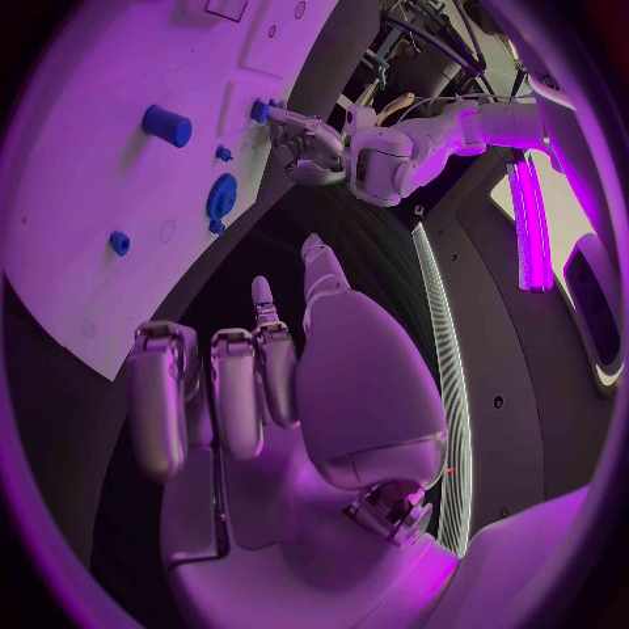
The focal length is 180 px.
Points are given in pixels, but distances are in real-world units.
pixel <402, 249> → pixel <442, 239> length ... 0.69 m
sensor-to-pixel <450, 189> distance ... 2.14 m
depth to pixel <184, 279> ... 0.25 m
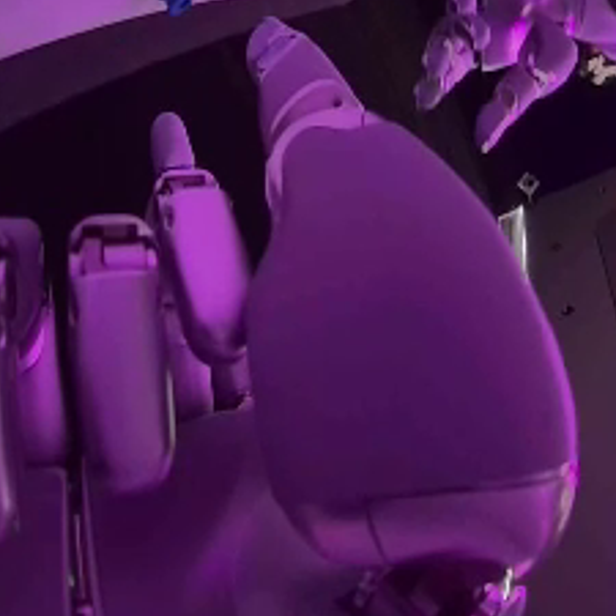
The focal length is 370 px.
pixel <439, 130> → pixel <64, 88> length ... 2.15 m
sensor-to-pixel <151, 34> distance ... 0.24 m
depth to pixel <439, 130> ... 2.00 m
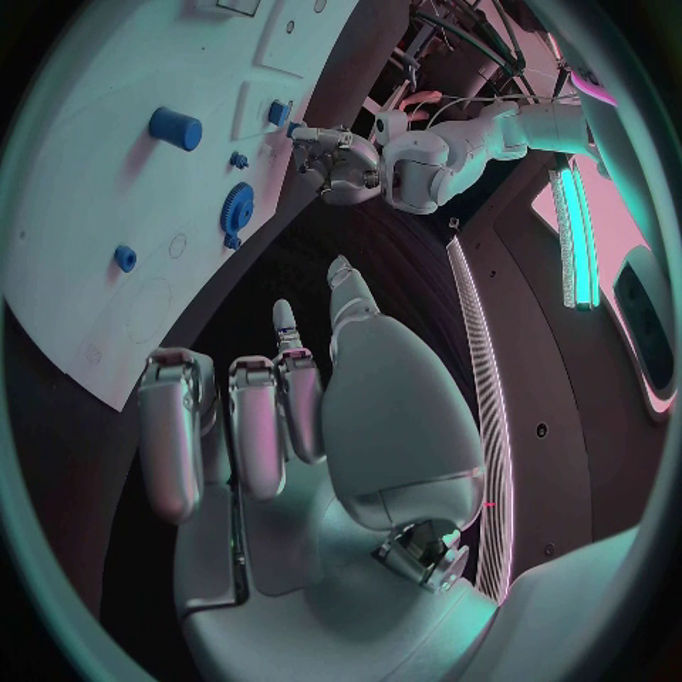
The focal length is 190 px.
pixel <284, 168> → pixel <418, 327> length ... 1.11 m
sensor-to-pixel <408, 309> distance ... 1.21 m
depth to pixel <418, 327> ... 1.18 m
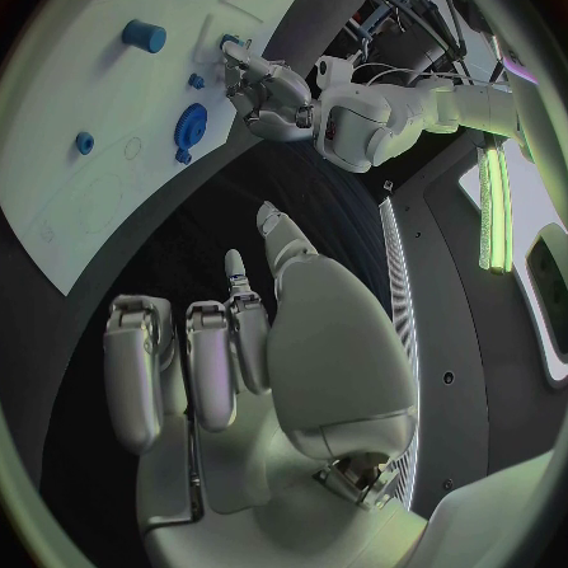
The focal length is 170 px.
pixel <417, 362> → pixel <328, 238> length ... 1.09 m
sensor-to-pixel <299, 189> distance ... 1.17 m
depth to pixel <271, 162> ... 1.09 m
